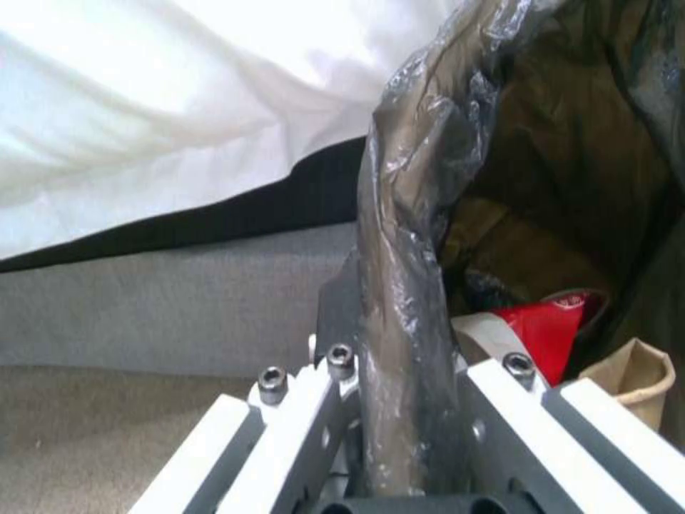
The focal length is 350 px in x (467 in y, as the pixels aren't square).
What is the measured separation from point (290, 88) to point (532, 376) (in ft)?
0.774

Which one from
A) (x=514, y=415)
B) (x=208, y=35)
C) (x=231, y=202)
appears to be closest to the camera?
(x=514, y=415)

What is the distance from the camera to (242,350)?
0.470m

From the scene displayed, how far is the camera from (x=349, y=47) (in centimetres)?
25.9

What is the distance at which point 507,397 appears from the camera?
0.080 m

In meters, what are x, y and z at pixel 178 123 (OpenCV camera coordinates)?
(-0.124, -0.078, 0.264)

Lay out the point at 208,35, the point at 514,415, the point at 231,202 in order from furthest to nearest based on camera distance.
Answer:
1. the point at 231,202
2. the point at 208,35
3. the point at 514,415

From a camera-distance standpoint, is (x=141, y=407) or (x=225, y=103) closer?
(x=225, y=103)

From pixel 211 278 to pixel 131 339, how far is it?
0.142 metres

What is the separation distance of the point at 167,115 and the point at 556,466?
280 mm

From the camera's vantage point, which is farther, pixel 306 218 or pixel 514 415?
pixel 306 218

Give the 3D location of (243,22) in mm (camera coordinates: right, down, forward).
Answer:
(-67, -121, 236)

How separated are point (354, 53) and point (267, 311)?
0.264 m

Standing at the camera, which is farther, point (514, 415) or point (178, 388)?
point (178, 388)

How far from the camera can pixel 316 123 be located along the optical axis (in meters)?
0.314

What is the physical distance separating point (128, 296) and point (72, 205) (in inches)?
5.84

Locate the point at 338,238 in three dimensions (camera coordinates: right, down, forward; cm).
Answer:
(-0.4, -2.0, 42.4)

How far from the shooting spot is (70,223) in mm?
288

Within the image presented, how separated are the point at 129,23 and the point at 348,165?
22.3cm

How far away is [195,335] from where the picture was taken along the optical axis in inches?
17.76

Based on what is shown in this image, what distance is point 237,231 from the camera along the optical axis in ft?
1.305

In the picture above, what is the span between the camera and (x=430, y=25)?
0.259m

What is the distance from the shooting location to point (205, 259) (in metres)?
0.396
